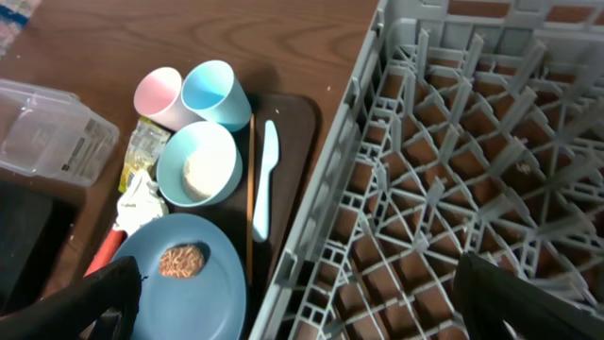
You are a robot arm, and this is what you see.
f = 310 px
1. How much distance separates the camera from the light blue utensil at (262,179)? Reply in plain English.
That's 0.413m.
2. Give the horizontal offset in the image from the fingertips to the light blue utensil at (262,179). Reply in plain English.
Should be 0.051m left.
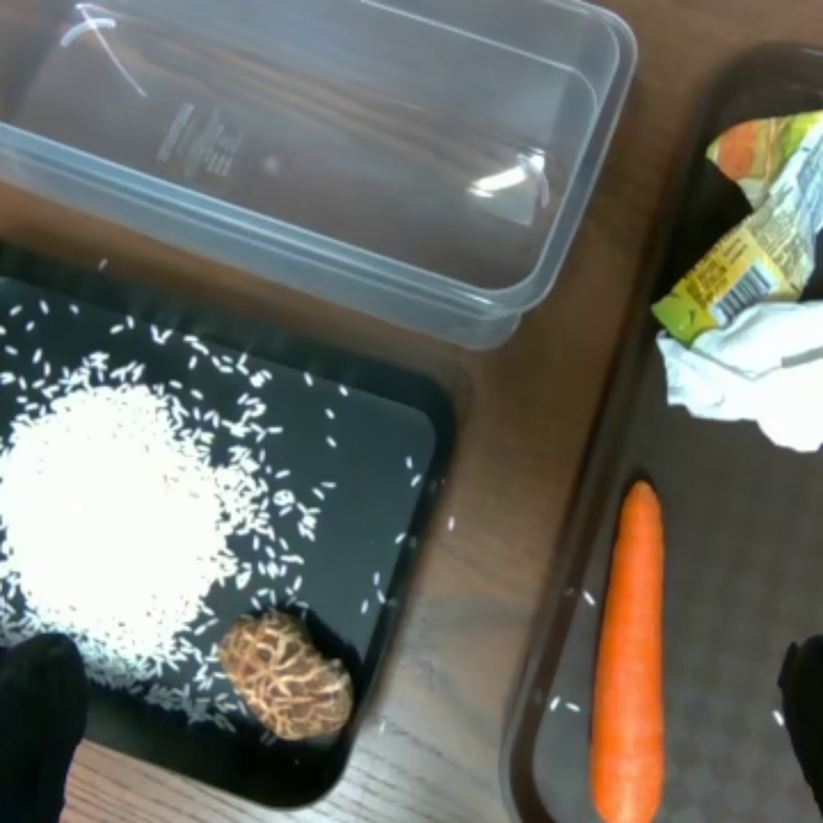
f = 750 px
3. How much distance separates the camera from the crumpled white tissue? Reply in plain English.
That's 0.321m.
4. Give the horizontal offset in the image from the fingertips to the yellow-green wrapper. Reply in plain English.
Should be 0.146m right.
